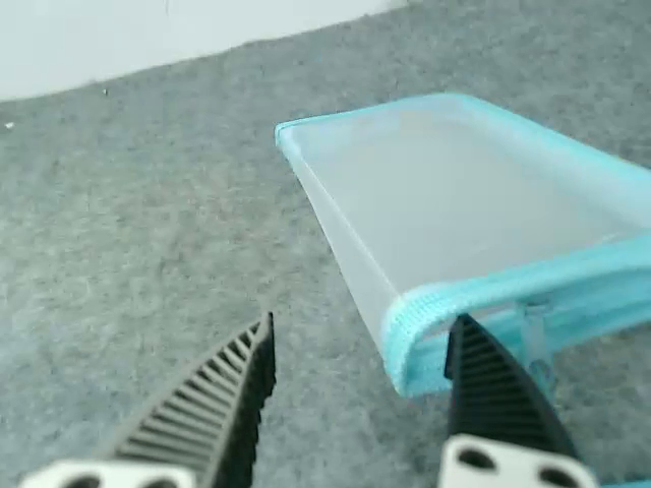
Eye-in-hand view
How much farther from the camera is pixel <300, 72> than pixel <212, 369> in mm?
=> Pixel <300, 72> sits 289 mm further back.
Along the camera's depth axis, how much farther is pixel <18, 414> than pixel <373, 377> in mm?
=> Pixel <18, 414> is farther by 34 mm.
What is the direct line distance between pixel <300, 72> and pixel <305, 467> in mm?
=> Around 309 mm, point to point.
